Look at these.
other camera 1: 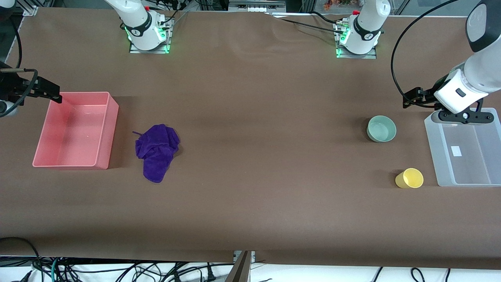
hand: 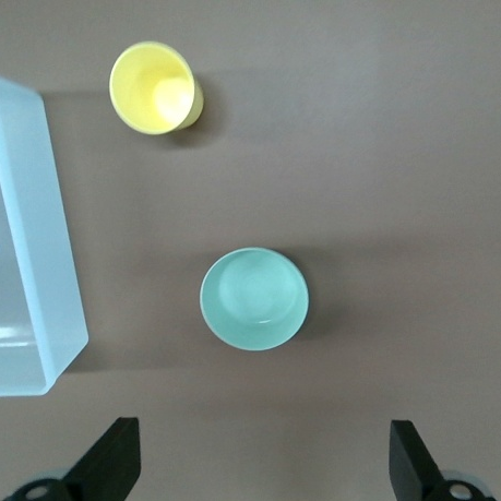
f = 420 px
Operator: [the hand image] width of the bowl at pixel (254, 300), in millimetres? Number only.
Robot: 126
